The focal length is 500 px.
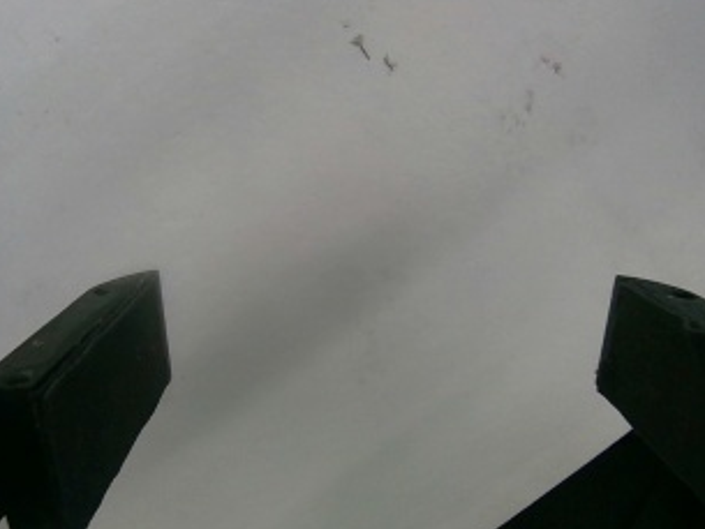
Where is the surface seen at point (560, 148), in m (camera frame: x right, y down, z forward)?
(0.067, -0.038, 0.165)

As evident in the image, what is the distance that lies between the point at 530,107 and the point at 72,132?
142 mm

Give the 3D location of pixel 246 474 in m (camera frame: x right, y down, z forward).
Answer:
(-0.037, 0.073, 0.173)

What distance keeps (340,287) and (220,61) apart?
0.079 meters

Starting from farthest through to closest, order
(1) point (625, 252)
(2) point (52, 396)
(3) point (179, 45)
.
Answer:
(1) point (625, 252), (3) point (179, 45), (2) point (52, 396)

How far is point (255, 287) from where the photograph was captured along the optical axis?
16.2cm

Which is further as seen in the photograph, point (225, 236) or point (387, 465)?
point (387, 465)

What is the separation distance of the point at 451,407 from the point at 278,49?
5.16 inches

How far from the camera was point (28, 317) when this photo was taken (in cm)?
15.5

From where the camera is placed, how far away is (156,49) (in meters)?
0.146

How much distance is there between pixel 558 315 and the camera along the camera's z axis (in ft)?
0.574

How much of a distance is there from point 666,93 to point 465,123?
0.221 feet

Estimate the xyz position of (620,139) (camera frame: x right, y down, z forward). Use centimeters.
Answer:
(8.7, -4.1, 16.7)

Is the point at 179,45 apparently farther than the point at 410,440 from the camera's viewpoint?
No

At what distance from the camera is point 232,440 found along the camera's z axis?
0.170 m

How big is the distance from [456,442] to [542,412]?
0.106 feet

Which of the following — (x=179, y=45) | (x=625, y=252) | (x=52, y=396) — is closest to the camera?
(x=52, y=396)

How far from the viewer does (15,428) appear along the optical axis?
5.9cm

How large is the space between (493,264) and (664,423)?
0.308ft

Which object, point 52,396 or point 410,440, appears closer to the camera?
point 52,396

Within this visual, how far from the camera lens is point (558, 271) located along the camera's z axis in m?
0.172

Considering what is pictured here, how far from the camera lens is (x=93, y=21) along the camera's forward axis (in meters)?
0.143

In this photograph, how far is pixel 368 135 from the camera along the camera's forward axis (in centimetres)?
15.8
